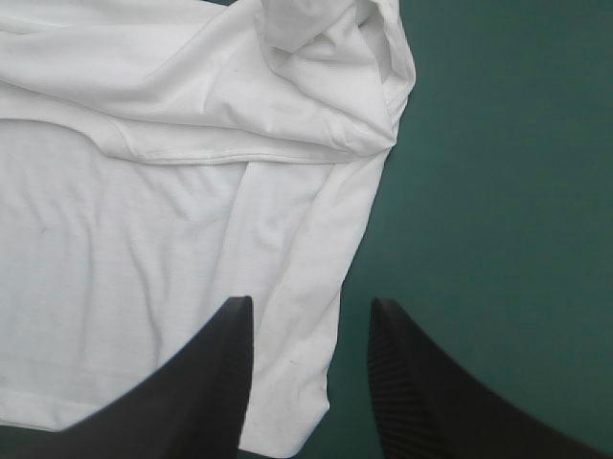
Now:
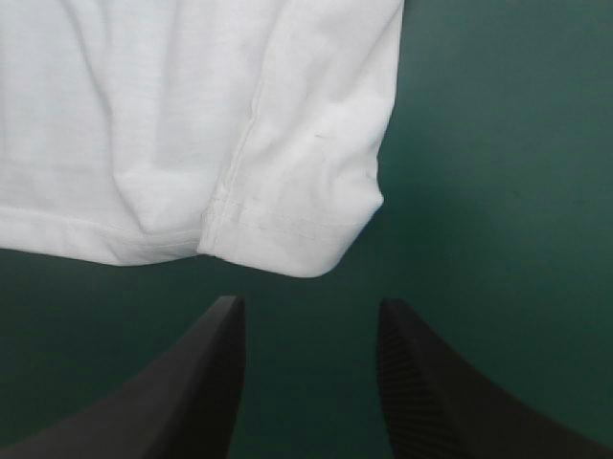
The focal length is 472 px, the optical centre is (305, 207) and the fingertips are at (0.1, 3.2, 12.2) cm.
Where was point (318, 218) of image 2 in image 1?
[290, 418]
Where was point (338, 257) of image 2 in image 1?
[300, 446]
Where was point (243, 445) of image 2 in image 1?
out of view
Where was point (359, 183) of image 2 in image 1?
[316, 394]
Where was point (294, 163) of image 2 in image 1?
[276, 380]
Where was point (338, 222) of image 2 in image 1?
[302, 420]
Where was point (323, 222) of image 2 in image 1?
[293, 420]
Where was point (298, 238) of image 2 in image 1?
[277, 431]
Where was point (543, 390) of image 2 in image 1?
out of view
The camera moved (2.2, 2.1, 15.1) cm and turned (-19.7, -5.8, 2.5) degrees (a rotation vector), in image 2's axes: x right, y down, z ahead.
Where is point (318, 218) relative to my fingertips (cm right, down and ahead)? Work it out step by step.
Match in image 1: (290, 418)
Lens distortion: small, but the point shifts too little to triangulate reliably
Depth by eye ~ 20.2 cm
Right of the camera = (x - centre x) * depth / focal length = (318 - 305) * 20.2 / 472 = 0.6 cm
Down from the camera = (y - centre y) * depth / focal length = (218 - 207) * 20.2 / 472 = 0.5 cm
Offset = (right, down, depth) - fingertips = (0.6, 0.5, 20.2) - (0.1, 3.2, 12.2) = (0.5, -2.7, 8.0) cm
Between the fingers? no
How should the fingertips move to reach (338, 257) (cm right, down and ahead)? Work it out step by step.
Match in image 1: (300, 446)
Lens distortion: small
Without the rotation = (300, 446) rotated by (19.7, 5.8, -2.5) degrees = (353, 266)
Disparity in x = 353 - 338 = 15 px
Pixels from centre = 353 - 305 = 48 px
Depth = (focal length * move right - pixels from centre * move ahead) / disparity = (472 * 2.2 - 48 * 15.1) / 15 = (1038.4 - 724.8) / 15 = 313.6 / 15 = 20.9 cm
Right of the camera = (x - centre x) * depth / focal length = (338 - 305) * 20.9 / 472 = 1.5 cm
Down from the camera = (y - centre y) * depth / focal length = (257 - 207) * 20.9 / 472 = 2.2 cm
Offset = (right, down, depth) - fingertips = (1.5, 2.2, 20.9) - (0.1, 3.2, 12.2) = (1.4, -1.0, 8.7) cm
Between the fingers? no
